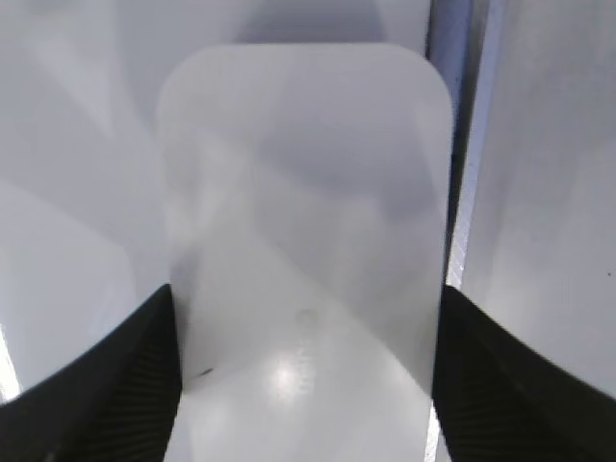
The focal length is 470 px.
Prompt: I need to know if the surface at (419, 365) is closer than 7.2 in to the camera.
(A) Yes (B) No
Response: (A)

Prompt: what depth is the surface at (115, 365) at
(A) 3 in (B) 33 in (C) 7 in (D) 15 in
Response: (A)

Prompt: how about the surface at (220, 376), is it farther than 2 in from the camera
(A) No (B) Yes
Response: (B)

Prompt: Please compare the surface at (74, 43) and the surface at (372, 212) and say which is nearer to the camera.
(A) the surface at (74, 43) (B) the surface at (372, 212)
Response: (B)

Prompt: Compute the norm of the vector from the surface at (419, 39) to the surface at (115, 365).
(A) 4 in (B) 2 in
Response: (A)

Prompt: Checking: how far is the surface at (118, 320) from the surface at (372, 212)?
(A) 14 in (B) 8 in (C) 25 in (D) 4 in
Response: (D)

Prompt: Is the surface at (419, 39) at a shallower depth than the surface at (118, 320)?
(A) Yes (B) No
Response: (A)

